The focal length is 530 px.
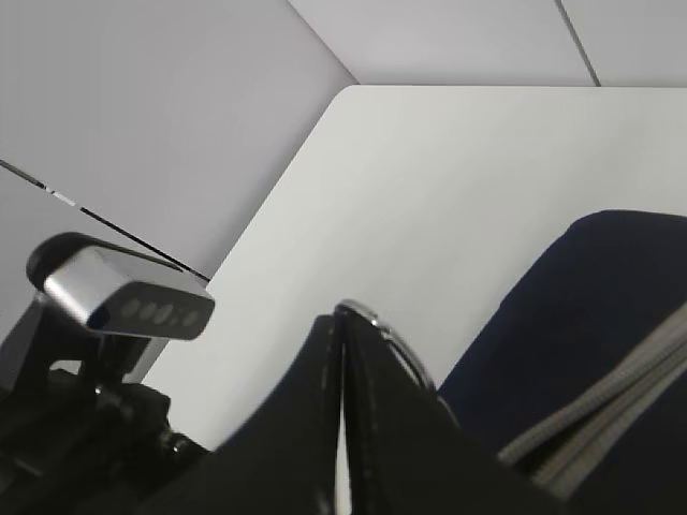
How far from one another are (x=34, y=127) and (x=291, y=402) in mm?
684

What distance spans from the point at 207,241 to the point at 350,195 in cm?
26.7

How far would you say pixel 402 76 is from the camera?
29.13 inches

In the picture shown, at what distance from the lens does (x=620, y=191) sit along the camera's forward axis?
420mm

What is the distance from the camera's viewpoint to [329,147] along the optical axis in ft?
2.506

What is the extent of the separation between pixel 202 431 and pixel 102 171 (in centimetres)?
35.7

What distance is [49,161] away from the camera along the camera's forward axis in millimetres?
657

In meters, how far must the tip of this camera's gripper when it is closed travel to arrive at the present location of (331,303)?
0.459

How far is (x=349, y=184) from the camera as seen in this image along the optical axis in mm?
680

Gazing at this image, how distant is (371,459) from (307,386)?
0.86 inches

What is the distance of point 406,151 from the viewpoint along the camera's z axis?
0.634m

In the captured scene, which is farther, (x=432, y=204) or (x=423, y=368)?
(x=432, y=204)

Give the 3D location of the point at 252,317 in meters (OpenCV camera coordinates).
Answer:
(-0.117, 0.100, 0.663)

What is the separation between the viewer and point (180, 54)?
0.706m

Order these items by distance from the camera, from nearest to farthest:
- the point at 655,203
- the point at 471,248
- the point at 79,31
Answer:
the point at 655,203
the point at 471,248
the point at 79,31

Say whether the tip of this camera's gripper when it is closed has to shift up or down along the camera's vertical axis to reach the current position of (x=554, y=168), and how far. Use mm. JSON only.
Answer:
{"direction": "up", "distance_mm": 87}

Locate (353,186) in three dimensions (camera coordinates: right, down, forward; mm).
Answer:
(10, -66, 669)

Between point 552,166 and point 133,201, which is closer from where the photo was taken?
point 552,166

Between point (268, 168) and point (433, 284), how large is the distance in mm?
417

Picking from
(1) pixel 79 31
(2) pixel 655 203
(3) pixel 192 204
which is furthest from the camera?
(3) pixel 192 204

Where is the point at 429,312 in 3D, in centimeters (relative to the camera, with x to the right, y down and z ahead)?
(7.6, 6.8, 48.0)

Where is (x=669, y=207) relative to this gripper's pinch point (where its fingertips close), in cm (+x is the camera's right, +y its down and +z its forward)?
(23.7, -4.7, 26.6)

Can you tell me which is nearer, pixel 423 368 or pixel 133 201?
pixel 423 368

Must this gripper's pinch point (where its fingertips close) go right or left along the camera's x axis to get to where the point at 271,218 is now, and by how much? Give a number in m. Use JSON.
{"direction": "left", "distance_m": 0.108}

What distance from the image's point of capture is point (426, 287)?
499 mm

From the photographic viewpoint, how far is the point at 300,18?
78.3cm

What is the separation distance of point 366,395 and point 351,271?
499mm
